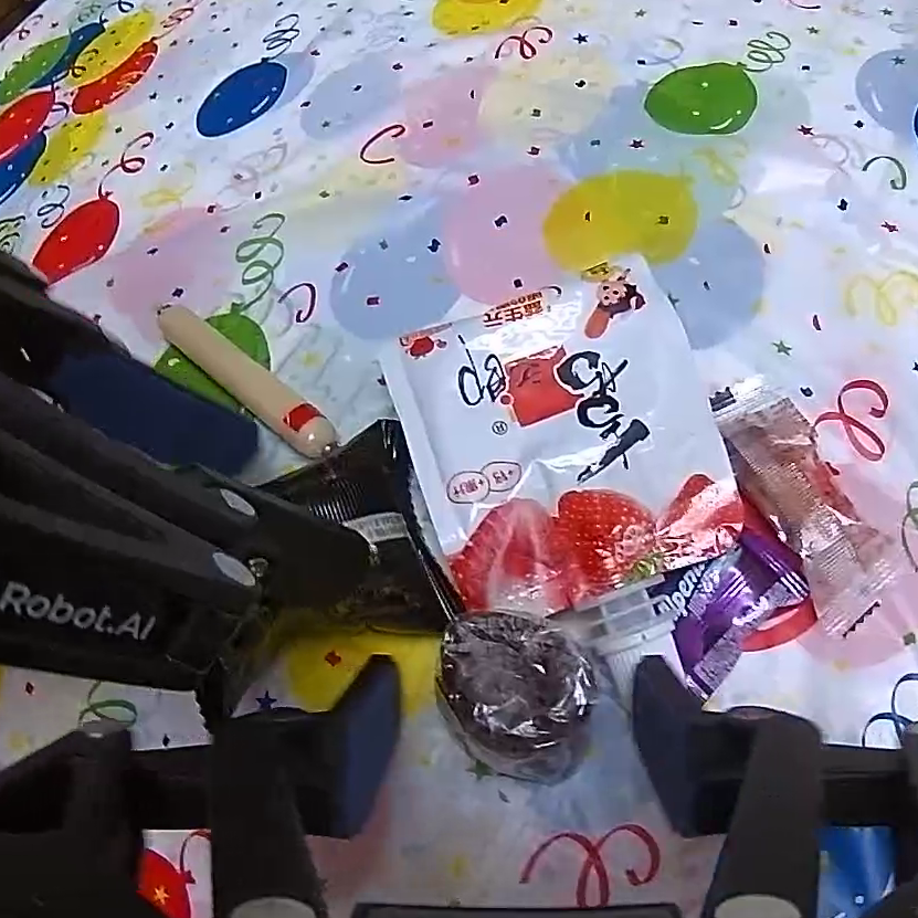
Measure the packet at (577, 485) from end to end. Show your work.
Real size ~ 7.1 cm
Edges: (514, 301), (614, 590)
Apparent size = sqrt((614 - 514)**2 + (590 - 301)**2) = 306 px
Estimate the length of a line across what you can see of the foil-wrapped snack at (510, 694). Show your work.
Real size ~ 3.2 cm
Edges: (439, 677), (590, 714)
Apparent size = sqrt((590 - 439)**2 + (714 - 677)**2) = 155 px
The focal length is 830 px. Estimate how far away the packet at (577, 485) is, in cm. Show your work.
Depth = focal length * real size / apparent size = 830 * 7.1 / 306 = 19.3 cm
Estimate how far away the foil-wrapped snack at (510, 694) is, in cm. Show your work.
Depth = focal length * real size / apparent size = 830 * 3.2 / 155 = 17.1 cm
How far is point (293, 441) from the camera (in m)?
0.218
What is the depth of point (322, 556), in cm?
16.1
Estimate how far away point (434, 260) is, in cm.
24.4
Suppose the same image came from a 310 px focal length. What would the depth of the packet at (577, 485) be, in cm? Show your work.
Depth = focal length * real size / apparent size = 310 * 7.1 / 306 = 7.2 cm
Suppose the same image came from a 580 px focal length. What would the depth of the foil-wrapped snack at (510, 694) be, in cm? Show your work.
Depth = focal length * real size / apparent size = 580 * 3.2 / 155 = 12.0 cm
